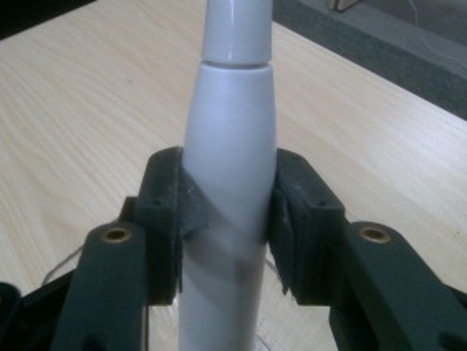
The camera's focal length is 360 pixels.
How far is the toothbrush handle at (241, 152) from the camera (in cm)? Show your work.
True span ≈ 2.2 cm
Edge pixels: (184, 151), (275, 153)
Apparent span = √((275 − 184)² + (153 − 151)²) = 91 px
Distance = focal length × true span ÷ apparent span = 360 × 2.2 ÷ 91 = 8.7 cm
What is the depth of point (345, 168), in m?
0.314
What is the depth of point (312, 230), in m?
0.074
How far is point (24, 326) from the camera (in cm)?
6.0
